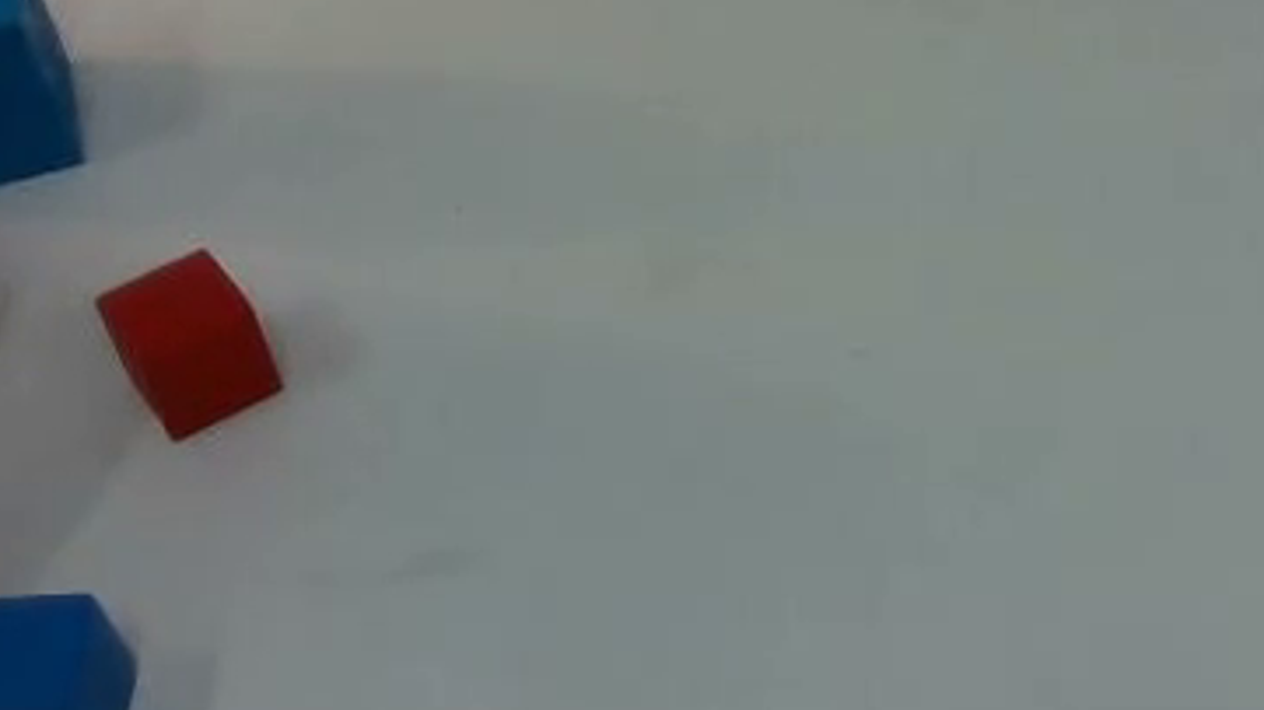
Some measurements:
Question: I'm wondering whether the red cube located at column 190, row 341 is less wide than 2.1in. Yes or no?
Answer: Yes

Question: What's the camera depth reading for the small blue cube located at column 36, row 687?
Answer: Roughly 17.5in

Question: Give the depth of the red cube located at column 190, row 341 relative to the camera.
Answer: Roughly 20.0in

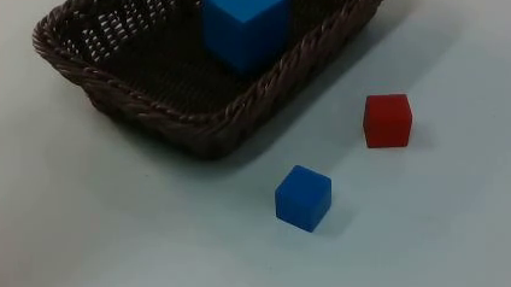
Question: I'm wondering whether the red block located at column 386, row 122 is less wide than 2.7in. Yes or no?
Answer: Yes

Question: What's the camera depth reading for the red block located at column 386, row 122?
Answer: Roughly 21.1in

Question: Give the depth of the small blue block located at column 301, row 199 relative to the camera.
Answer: Roughly 19.1in

